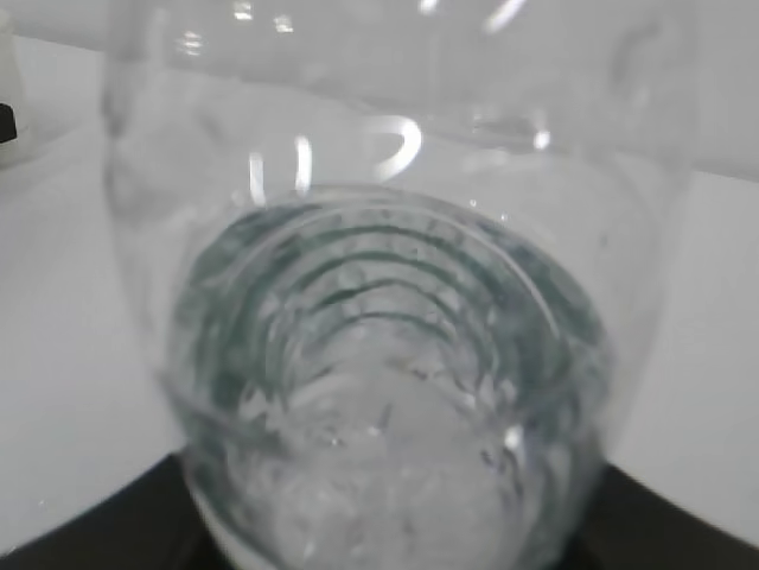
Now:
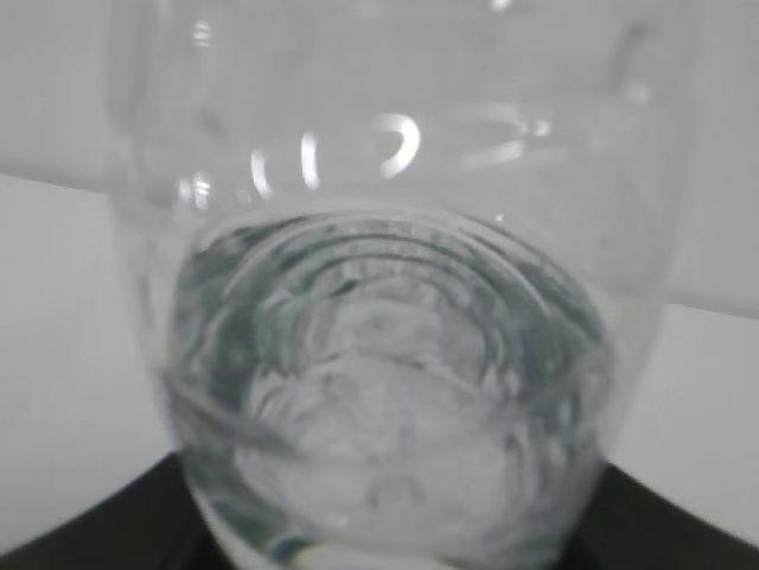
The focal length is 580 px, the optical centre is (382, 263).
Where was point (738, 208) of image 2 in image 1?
out of view
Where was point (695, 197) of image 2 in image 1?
out of view
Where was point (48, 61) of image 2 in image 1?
out of view
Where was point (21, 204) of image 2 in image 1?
[77, 78]
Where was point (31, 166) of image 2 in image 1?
[86, 42]
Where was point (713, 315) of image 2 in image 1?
out of view
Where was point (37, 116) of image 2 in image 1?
out of view
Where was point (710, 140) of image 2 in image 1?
out of view
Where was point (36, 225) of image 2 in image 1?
[91, 98]
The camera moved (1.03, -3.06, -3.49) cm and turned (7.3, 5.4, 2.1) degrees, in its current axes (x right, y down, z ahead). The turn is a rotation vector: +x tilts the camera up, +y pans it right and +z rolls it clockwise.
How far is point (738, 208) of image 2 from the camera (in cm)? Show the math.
Match in image 1: out of view, so can't triangulate
Depth by eye ≈ 42.8 cm
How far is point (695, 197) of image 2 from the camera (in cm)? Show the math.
Match in image 1: out of view, so can't triangulate
Depth by eye ≈ 43.2 cm
